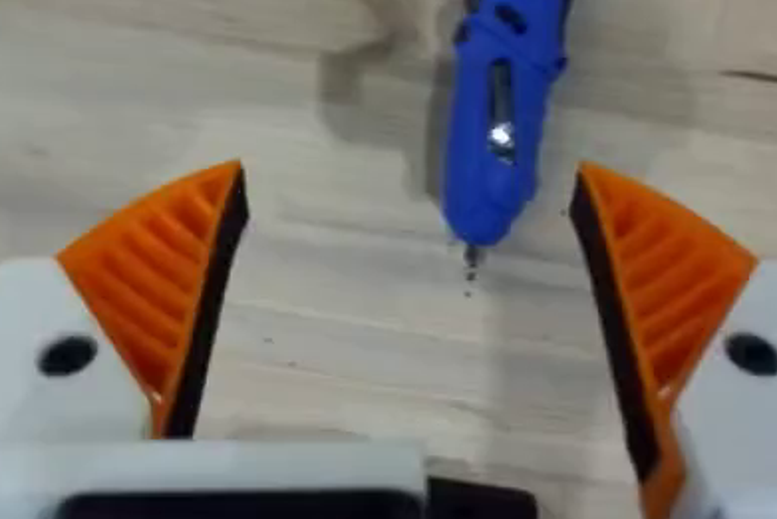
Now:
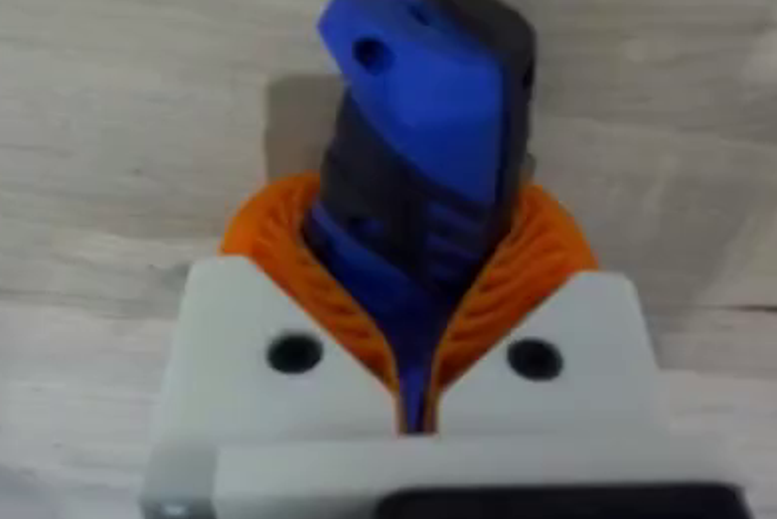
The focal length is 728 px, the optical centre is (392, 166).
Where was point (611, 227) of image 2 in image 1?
[639, 5]
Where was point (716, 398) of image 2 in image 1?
[717, 151]
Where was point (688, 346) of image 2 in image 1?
[694, 103]
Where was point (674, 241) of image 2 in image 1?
[676, 16]
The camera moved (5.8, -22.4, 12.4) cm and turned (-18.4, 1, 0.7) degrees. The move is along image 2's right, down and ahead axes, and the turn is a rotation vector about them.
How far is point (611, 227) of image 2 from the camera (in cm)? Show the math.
In image 1: (639, 5)
Lens distortion: small
With the camera's turn undone = (639, 5) rotated by (18.4, -1, -0.7) degrees = (654, -271)
Parallax in y = -271 − 227 = -498 px
Pixels from centre = -271 − 166 = -437 px
Depth = (focal length × move down − pixels from centre × move ahead) ÷ parallax = (728 × (-22.4) − (-437) × 12.4) ÷ (-498) = (-16307.2 − (-5418.8)) ÷ (-498) = -10888.4 ÷ (-498) = 21.9 cm
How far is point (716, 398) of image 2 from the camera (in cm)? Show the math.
In image 1: (717, 151)
Lens distortion: small
With the camera's turn undone = (717, 151) rotated by (18.4, -1, -0.7) degrees = (720, -96)
Parallax in y = -96 − 398 = -494 px
Pixels from centre = -96 − 166 = -262 px
Depth = (focal length × move down − pixels from centre × move ahead) ÷ parallax = (728 × (-22.4) − (-262) × 12.4) ÷ (-494) = (-16307.2 − (-3248.8)) ÷ (-494) = -13058.4 ÷ (-494) = 26.4 cm
